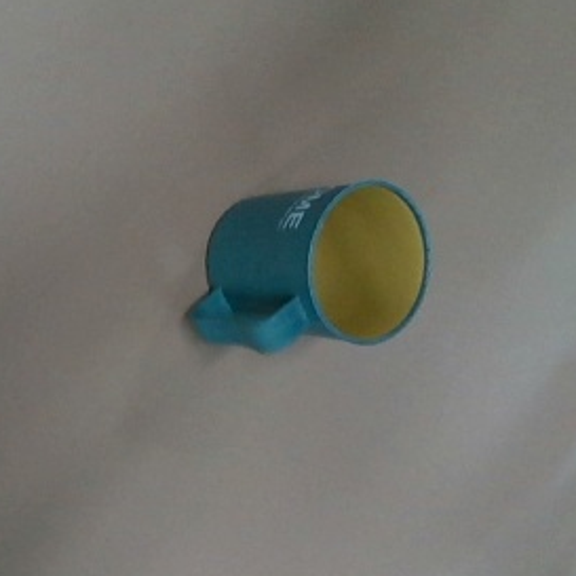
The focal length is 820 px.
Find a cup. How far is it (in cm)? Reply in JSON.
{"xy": [302, 285], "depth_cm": 39.5}
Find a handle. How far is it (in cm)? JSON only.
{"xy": [218, 321], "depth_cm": 44.4}
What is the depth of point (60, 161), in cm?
41.7
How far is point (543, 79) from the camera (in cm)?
60.1
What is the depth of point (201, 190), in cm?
46.4
